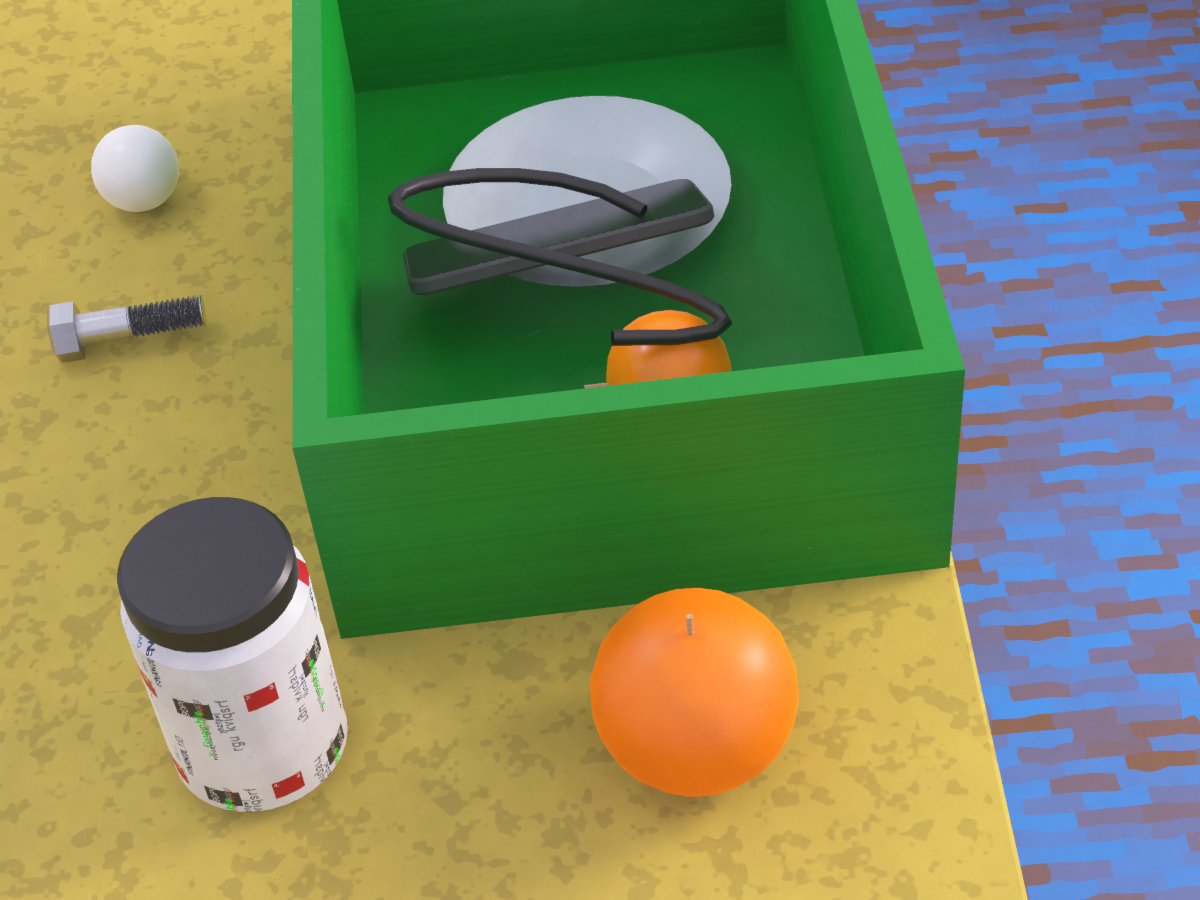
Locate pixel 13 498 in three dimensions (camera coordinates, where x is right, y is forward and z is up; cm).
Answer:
(-26.6, 99.0, -2.2)

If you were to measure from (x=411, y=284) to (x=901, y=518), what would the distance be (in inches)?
9.91

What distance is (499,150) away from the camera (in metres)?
1.11

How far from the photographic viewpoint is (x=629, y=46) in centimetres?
116.3

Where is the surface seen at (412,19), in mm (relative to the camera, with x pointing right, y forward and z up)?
(-98, 1137, 225)

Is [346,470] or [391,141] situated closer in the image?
[346,470]

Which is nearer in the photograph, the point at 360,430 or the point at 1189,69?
the point at 360,430

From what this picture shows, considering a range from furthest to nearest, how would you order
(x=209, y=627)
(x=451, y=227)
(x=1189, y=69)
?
1. (x=1189, y=69)
2. (x=451, y=227)
3. (x=209, y=627)

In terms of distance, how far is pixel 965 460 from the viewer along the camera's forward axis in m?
1.95

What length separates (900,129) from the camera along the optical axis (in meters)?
2.26

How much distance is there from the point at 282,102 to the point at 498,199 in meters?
0.16

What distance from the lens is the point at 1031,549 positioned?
1876 millimetres

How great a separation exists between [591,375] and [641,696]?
23.8 cm

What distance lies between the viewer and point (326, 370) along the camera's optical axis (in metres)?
0.86

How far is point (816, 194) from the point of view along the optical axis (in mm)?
1088

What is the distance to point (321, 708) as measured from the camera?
844mm

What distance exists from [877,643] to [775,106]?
0.35m
